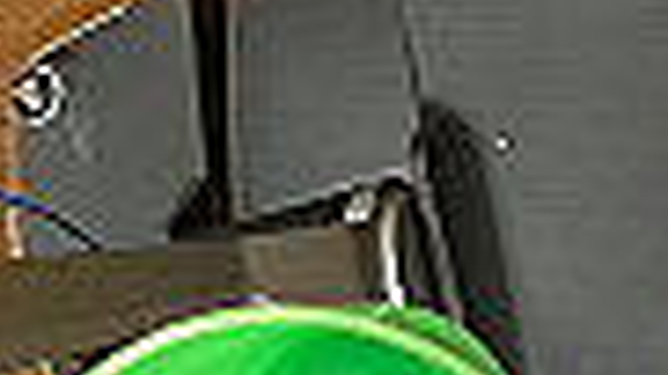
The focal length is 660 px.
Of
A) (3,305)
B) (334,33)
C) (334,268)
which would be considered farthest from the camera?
(334,33)

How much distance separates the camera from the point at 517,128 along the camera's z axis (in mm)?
411

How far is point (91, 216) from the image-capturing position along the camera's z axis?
0.615 m

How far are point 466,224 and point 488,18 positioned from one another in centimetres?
14.1

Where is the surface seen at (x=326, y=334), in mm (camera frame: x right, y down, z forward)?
(-1, 36, 165)

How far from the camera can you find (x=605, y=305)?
1.214 ft

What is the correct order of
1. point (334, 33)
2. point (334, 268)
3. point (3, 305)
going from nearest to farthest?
point (3, 305), point (334, 268), point (334, 33)

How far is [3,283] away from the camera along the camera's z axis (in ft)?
0.683

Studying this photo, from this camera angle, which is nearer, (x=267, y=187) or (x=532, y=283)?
(x=532, y=283)

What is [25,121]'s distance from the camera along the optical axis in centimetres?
67.5

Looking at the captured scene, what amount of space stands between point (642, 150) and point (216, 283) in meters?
0.254

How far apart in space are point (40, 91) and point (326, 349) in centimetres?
56.4

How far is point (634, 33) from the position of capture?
1.255 ft

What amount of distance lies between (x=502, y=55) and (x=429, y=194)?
11.3cm

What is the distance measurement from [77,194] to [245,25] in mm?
211

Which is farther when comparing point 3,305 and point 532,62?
point 532,62

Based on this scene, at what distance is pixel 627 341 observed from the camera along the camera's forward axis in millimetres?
361

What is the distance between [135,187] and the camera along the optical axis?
0.592 metres

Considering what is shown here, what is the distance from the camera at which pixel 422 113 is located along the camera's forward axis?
0.449 meters

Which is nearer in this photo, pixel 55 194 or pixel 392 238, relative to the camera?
pixel 392 238

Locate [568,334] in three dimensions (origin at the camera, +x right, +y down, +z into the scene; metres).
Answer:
(0.138, 0.087, 0.378)

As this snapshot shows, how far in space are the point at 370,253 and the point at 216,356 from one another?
0.696 ft

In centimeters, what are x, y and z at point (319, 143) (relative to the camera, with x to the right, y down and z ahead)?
(-1.0, -3.6, 53.5)
